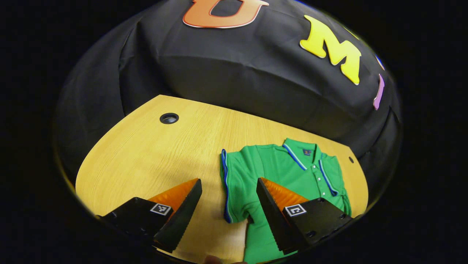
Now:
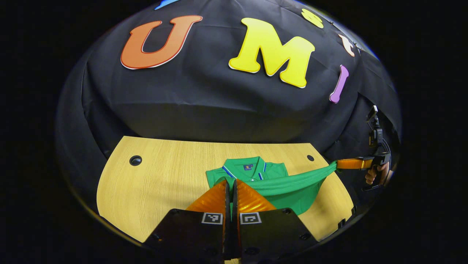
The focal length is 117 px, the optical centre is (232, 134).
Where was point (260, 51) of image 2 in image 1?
[325, 42]
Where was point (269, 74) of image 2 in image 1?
[333, 63]
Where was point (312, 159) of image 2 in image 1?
[352, 161]
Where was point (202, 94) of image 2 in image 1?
[272, 62]
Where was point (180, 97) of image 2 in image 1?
[248, 59]
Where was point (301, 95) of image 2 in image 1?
[356, 91]
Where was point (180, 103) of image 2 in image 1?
[246, 66]
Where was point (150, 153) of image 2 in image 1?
[192, 114]
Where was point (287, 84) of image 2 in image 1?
[345, 77]
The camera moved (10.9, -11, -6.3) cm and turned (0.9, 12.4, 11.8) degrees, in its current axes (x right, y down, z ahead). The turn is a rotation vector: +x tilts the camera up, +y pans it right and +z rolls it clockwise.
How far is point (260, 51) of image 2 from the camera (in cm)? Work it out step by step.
In image 1: (325, 42)
Lens distortion: too large to triangulate
Depth by eye: about 29.3 cm
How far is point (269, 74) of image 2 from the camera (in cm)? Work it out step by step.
In image 1: (333, 63)
Lens distortion: too large to triangulate
Depth by eye: about 35.2 cm
